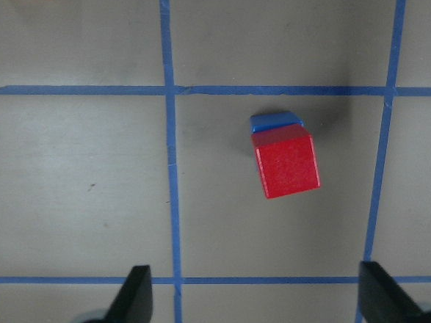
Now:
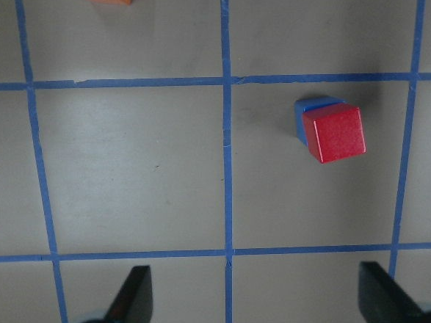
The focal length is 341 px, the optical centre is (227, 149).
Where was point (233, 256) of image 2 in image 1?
[183, 285]
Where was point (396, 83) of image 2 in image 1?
[369, 98]
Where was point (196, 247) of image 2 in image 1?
hidden
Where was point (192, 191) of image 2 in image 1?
[133, 213]
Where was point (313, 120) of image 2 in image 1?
[257, 148]
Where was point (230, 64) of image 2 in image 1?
[174, 72]
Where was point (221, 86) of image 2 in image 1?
[163, 97]
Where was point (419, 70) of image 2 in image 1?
[397, 84]
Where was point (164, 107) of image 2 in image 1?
[97, 119]
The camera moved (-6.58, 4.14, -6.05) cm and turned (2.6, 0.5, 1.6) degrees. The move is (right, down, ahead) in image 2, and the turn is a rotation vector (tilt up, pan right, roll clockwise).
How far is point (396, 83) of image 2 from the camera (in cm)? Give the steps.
Same point in image 1: (369, 98)
Lens distortion: small
With the camera's turn undone = (369, 98) rotated by (-2.6, -0.5, -1.6) degrees = (363, 110)
Shift in x = 363 - 396 = -33 px
Pixels from centre = 363 - 227 = 136 px
Depth = (focal length * move right - pixels from centre * move ahead) / shift = (341 * (-6.58) - 136 * (-6.05)) / (-33) = (-2243.78 - (-822.8)) / (-33) = -1420.98 / (-33) = 43.1 cm
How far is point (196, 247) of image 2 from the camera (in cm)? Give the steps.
Same point in image 1: hidden, so can't triangulate
Depth by eye ~ 48.5 cm
